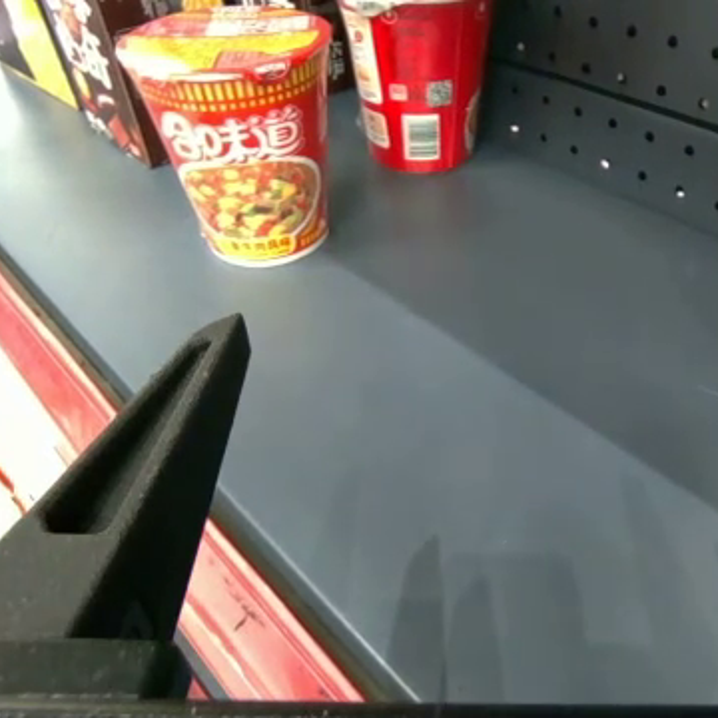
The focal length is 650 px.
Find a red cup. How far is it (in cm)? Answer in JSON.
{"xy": [415, 80], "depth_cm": 37.2}
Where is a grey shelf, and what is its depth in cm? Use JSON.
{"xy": [477, 359], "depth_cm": 28.6}
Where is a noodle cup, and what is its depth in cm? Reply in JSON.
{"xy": [244, 130], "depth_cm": 28.3}
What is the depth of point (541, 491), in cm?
23.9
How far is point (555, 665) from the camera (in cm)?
19.9
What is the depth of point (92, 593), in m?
0.07
